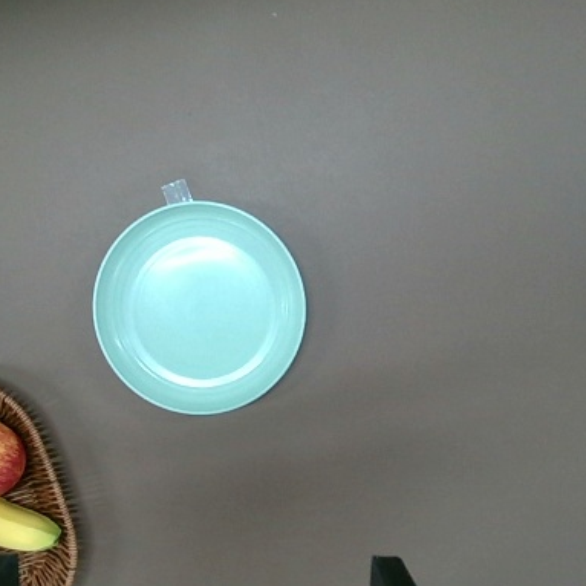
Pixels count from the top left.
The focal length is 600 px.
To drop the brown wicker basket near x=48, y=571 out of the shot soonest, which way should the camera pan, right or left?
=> right
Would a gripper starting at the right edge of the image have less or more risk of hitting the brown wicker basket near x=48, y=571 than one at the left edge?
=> less
